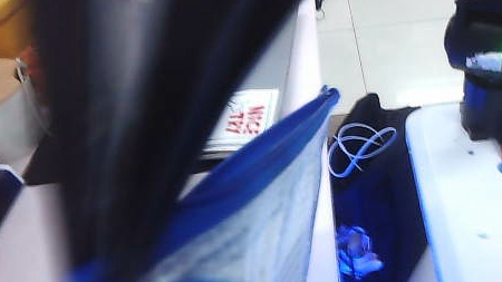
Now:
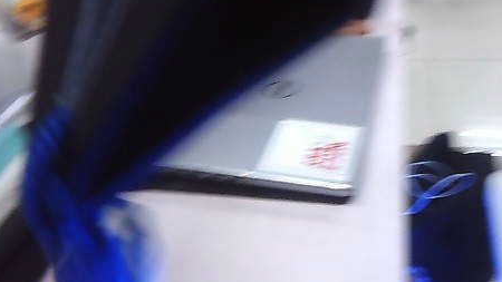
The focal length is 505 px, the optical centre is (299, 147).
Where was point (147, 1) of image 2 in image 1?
moved
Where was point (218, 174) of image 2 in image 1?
hidden
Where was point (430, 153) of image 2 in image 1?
[358, 115]
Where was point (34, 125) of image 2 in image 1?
moved
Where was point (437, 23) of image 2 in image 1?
out of view
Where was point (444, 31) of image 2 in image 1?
[363, 0]
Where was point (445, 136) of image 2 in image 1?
[371, 97]
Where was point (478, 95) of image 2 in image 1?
[401, 57]
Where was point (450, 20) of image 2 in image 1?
out of view
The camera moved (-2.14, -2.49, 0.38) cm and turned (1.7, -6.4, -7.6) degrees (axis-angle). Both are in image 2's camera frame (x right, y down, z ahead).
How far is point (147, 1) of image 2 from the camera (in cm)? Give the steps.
In image 1: it moved, so can't triangulate
Depth by eye ≈ 8.7 cm
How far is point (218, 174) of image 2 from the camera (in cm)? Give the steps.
In image 1: hidden, so can't triangulate
Depth by eye ≈ 51.6 cm
